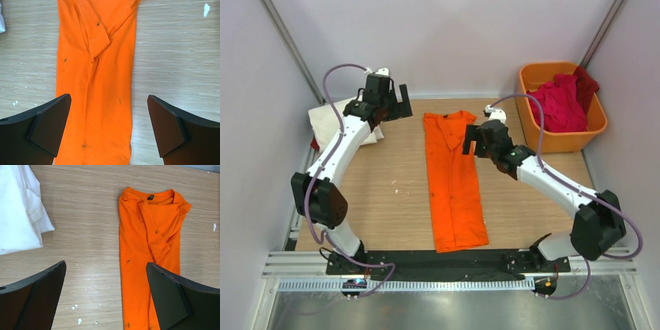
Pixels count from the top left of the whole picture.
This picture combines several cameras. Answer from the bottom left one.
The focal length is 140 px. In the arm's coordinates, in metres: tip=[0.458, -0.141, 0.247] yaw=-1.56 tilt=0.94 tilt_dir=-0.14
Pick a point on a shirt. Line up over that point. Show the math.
Shirt: at (144, 251)
Going straight down, the gripper lands at: (90, 258)
Gap right in the picture ≈ 0.156 m
Gap up in the picture ≈ 0.021 m
Picture right, in the arm's axes = (cos(yaw), sin(yaw)) = (cos(-1.56), sin(-1.56)) = (0.011, -1.000)
Picture up, in the arm's axes = (-sin(yaw), cos(yaw)) = (1.000, 0.011)
Move = gap right × picture right + gap up × picture up = 0.156 × (0.011, -1.000) + 0.021 × (1.000, 0.011) = (0.023, -0.156) m
Goal = tip + move = (0.458, -0.141) + (0.023, -0.156) = (0.481, -0.297) m
Length of the move = √(0.023² + (-0.156)²) = 0.158 m
Lined up to begin with (within 0.02 m)? 0.158 ≥ 0.02, so no
